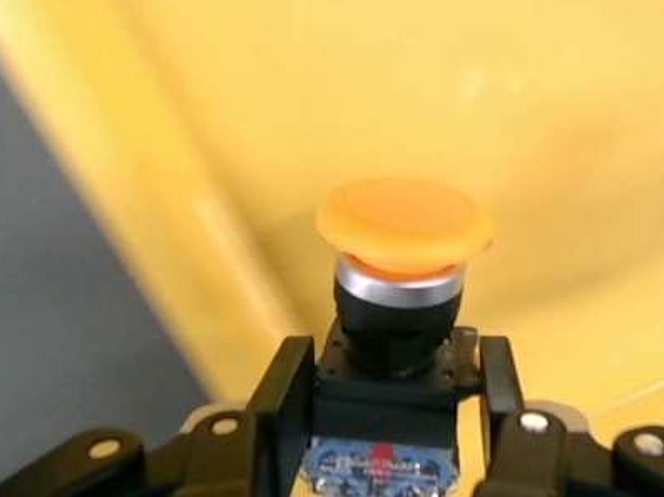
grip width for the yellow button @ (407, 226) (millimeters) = 39
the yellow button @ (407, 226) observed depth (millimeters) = 140
